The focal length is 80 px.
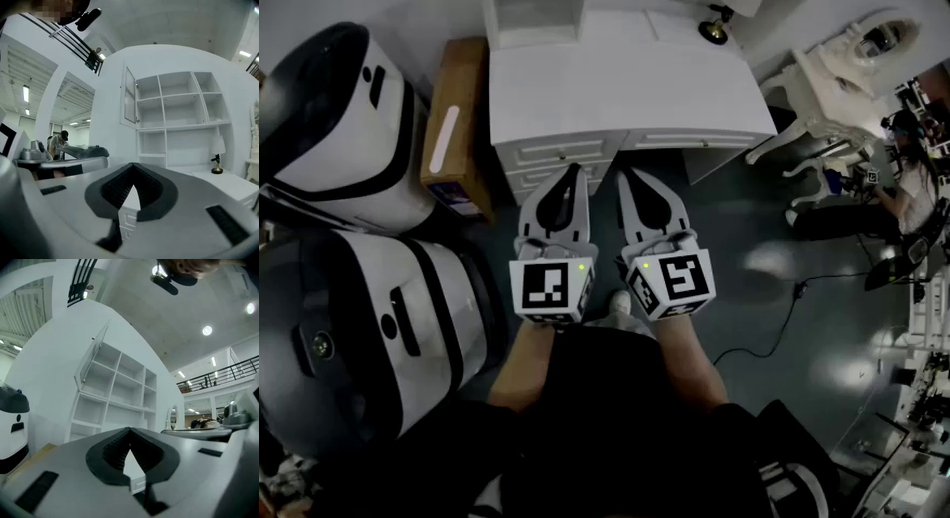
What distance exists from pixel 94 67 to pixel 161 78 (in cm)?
229.5

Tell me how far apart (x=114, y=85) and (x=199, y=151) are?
5.848ft

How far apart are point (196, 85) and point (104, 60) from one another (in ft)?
9.04

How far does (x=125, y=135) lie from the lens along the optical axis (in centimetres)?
111.7

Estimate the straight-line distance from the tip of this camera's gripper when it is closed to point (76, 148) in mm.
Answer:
815

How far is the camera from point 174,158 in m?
0.79

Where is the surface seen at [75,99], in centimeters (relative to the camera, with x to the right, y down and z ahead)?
(-206.1, -112.3, 247.2)

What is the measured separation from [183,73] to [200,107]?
462mm

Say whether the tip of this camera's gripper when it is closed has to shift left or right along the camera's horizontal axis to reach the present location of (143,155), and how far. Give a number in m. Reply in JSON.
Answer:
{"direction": "right", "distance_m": 0.140}

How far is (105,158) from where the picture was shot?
121 mm

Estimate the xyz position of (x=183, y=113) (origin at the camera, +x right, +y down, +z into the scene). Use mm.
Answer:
(666, -194, 812)

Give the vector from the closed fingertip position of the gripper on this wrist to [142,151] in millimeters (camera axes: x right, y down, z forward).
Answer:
(157, 216, 761)

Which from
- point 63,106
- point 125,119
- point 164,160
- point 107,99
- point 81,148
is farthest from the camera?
point 63,106

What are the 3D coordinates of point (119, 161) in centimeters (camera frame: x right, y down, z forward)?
(-14.9, 47.9, 109.5)

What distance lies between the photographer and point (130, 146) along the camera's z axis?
1.06 metres

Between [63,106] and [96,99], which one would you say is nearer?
[96,99]

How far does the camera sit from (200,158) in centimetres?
66.3

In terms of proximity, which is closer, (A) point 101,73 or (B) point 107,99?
(B) point 107,99

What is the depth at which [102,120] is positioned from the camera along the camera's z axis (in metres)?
1.38

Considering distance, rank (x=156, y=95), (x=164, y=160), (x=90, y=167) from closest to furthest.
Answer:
(x=90, y=167) < (x=164, y=160) < (x=156, y=95)

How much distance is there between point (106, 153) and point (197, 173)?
109.0 centimetres

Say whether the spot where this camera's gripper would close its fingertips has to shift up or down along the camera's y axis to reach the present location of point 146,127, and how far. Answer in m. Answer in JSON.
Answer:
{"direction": "up", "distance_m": 0.078}

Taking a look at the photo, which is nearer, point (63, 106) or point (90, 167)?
point (90, 167)

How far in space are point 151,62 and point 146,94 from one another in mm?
771

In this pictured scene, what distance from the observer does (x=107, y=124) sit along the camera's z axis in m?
1.31

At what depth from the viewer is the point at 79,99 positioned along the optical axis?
8.268 feet

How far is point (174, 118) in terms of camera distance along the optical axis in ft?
2.81
